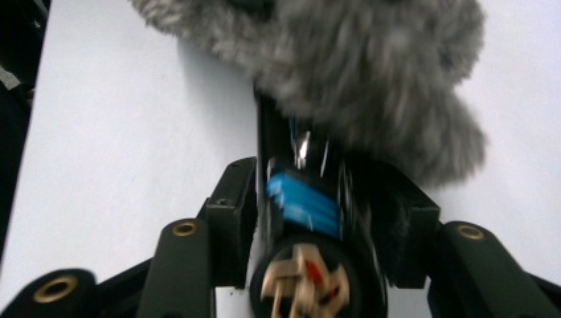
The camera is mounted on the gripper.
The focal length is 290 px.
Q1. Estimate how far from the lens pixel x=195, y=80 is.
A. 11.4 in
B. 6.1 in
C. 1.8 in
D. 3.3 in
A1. B

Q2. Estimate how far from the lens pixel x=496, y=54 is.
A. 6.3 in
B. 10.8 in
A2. A

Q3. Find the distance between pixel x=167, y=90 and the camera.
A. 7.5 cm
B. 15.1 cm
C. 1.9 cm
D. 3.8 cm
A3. B

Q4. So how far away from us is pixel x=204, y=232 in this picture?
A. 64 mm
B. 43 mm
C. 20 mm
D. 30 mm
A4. A

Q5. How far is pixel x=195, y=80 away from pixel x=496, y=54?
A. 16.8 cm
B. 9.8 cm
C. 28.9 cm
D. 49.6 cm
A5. A

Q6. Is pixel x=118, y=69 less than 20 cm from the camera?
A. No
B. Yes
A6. B

